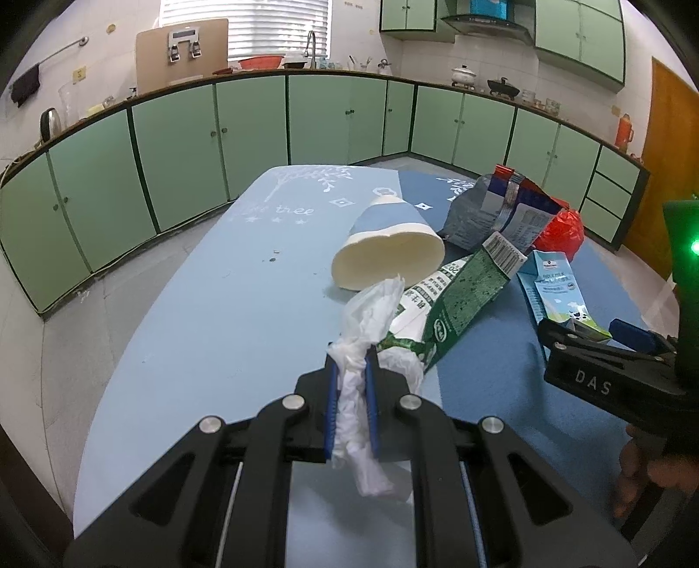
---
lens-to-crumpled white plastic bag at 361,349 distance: 11 cm
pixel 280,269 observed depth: 22 cm
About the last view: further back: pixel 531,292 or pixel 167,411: pixel 531,292
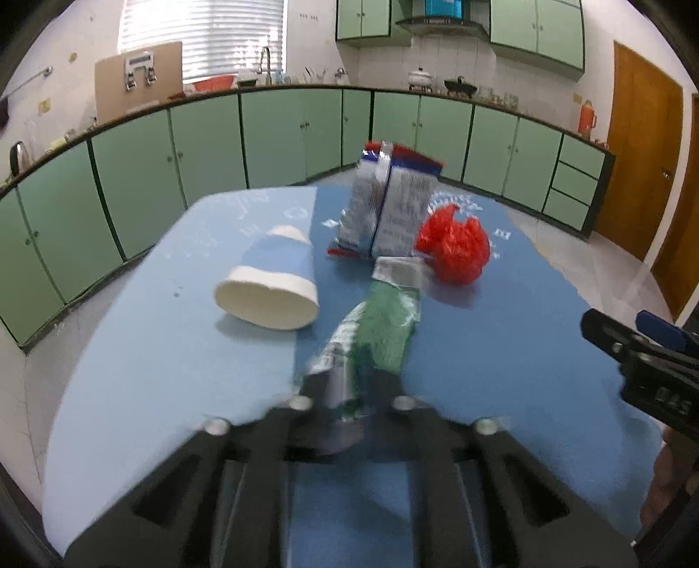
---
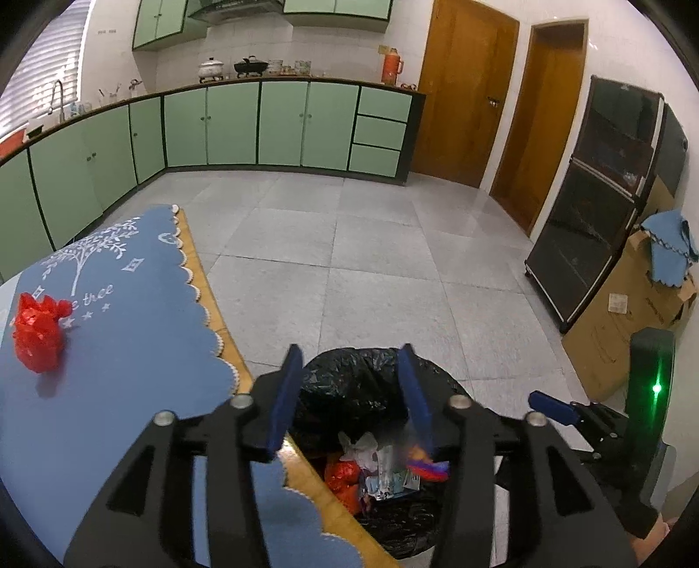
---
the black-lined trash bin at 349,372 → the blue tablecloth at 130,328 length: 32 cm
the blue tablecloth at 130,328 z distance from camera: 17 cm
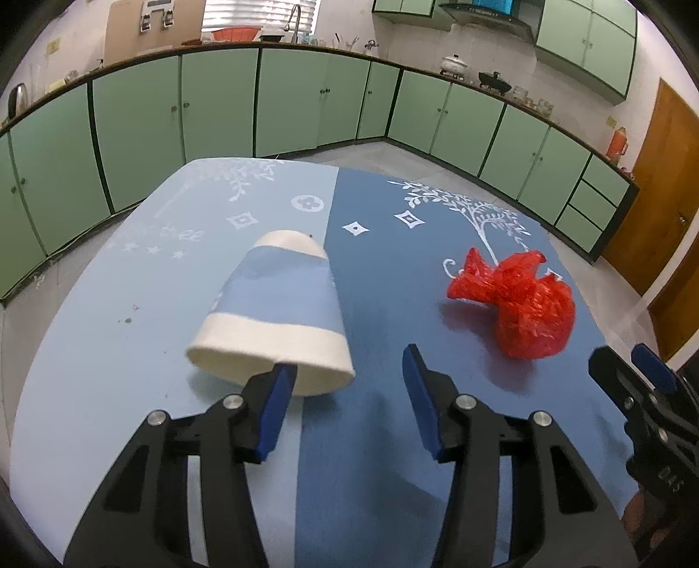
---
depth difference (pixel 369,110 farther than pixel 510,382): 169 cm
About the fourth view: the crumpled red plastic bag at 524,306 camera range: 14 cm
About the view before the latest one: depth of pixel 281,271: 105 cm
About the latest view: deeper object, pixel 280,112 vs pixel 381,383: pixel 280,112
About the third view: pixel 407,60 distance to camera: 171 cm
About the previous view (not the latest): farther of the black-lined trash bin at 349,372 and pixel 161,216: the black-lined trash bin at 349,372
